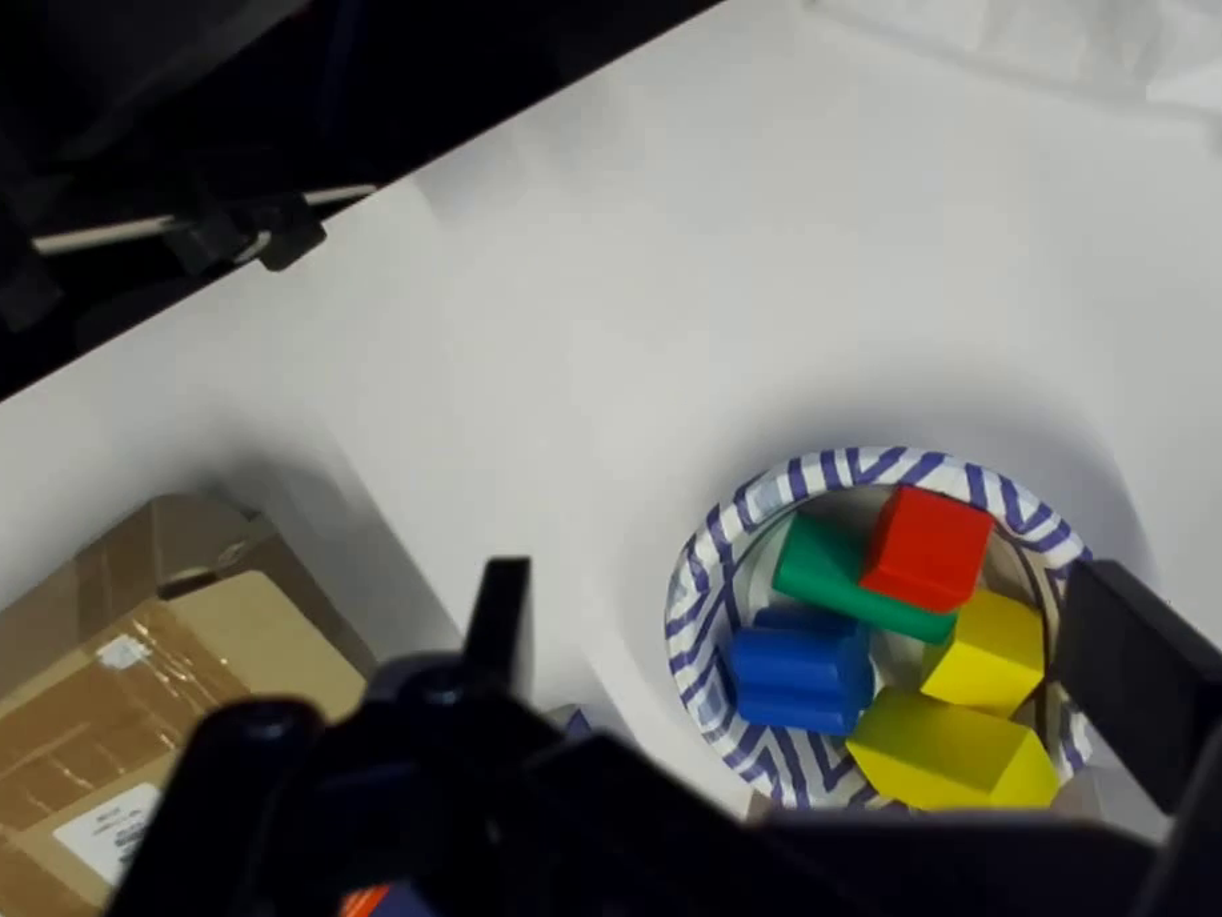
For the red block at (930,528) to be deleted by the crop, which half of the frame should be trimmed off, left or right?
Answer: right
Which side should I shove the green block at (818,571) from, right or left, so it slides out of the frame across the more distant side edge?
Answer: right
